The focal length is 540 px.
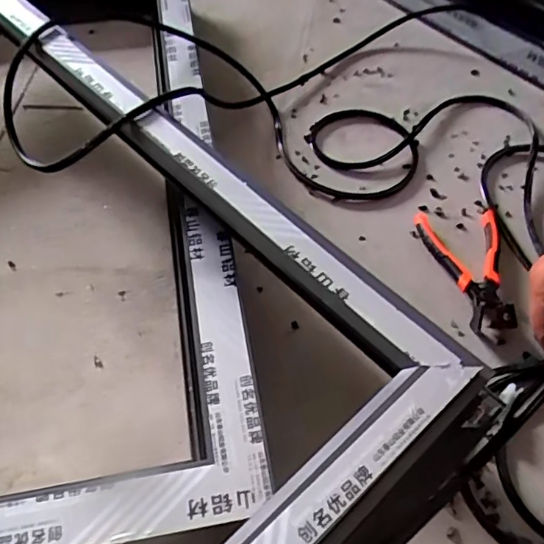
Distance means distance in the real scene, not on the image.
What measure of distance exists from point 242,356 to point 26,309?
0.280m

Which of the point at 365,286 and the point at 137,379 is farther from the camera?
the point at 137,379

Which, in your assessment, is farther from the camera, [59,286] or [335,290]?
[59,286]

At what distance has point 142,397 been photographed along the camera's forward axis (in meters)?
0.549

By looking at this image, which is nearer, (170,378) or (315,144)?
(170,378)

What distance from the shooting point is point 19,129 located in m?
0.793

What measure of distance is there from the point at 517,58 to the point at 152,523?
2.586 ft

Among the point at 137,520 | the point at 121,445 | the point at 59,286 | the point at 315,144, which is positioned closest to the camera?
the point at 137,520

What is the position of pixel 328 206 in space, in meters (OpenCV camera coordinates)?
(0.071, -0.082, 0.678)

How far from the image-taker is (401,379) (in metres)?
0.385

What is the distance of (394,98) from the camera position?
2.647 feet

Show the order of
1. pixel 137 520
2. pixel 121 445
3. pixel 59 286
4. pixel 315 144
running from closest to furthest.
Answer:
pixel 137 520
pixel 121 445
pixel 59 286
pixel 315 144

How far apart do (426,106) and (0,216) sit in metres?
0.605

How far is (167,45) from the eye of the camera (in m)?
0.757

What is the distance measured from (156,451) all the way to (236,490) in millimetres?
126

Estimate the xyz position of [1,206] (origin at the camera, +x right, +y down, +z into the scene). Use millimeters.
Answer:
(-344, -83, 683)

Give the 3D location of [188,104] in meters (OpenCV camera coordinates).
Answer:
(-0.102, -0.206, 0.660)

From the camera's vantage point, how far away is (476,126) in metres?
0.753

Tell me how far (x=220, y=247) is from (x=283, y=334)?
13.0 cm

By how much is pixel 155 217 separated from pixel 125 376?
0.203 metres

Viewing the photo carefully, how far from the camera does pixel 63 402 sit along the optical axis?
54.6 centimetres

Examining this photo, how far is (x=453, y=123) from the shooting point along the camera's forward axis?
760 millimetres

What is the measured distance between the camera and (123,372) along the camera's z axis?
1.856ft
